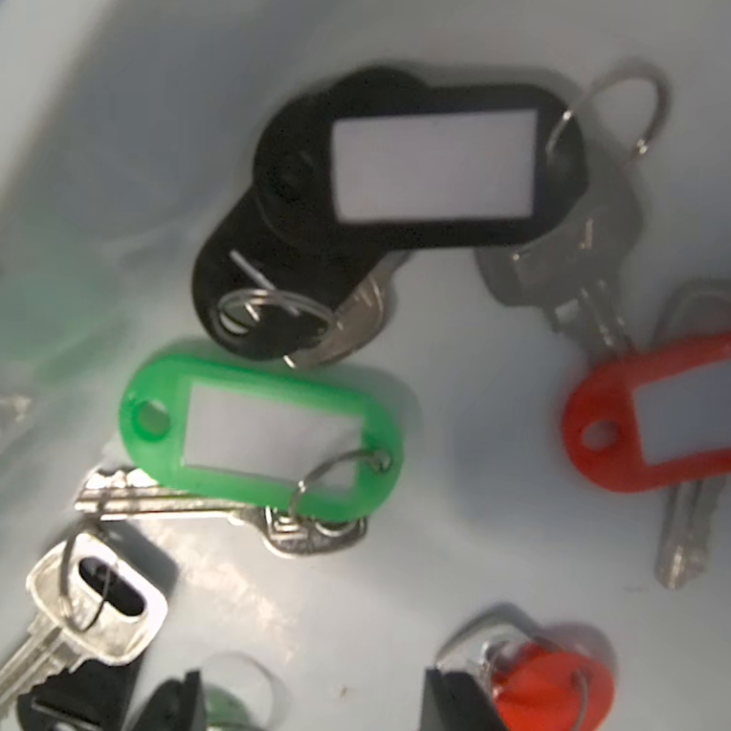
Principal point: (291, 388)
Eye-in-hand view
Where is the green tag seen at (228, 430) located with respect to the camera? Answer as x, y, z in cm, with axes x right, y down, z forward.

(-1.2, 0.9, 10.9)

